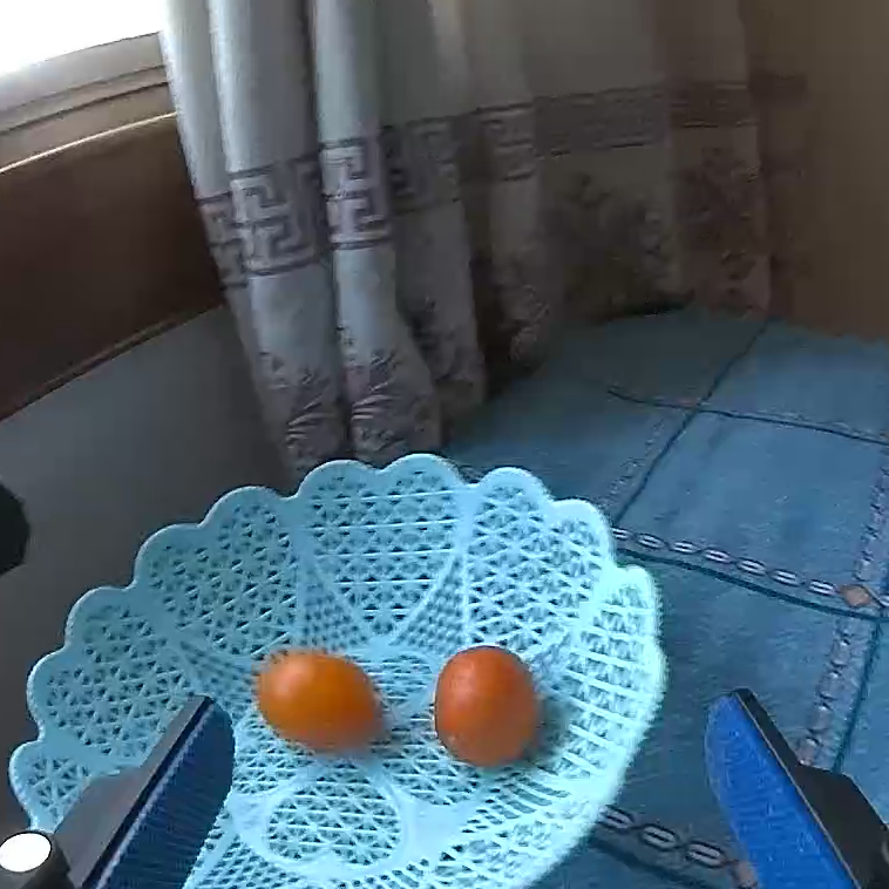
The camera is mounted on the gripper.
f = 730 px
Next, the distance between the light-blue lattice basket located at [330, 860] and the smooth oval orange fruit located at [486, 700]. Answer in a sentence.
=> The real-world distance between the light-blue lattice basket located at [330, 860] and the smooth oval orange fruit located at [486, 700] is approximately 0.074 meters.
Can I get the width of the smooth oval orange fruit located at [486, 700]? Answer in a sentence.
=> The estimated width of the smooth oval orange fruit located at [486, 700] is 0.032 meters.
